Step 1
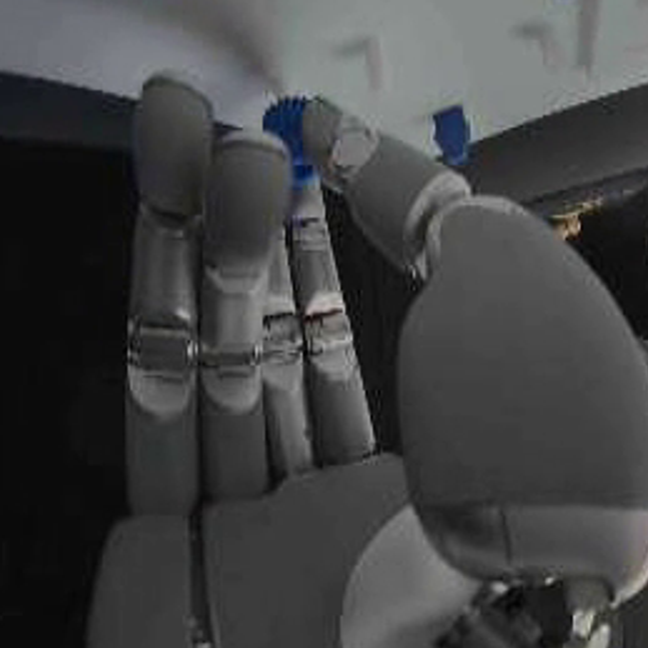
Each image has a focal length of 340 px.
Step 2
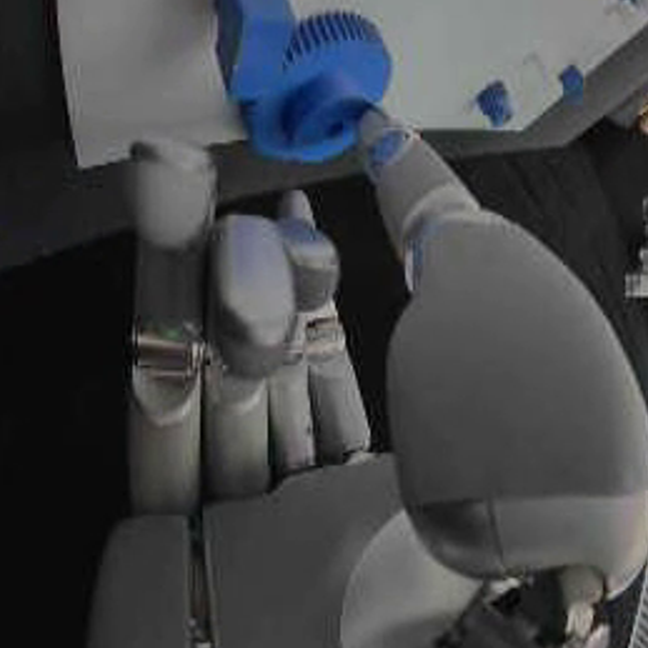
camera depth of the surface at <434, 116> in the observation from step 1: 6.6 inches
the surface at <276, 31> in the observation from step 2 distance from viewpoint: 2.4 inches
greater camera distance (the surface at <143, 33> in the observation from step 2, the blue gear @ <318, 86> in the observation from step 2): The blue gear @ <318, 86> in the observation from step 2
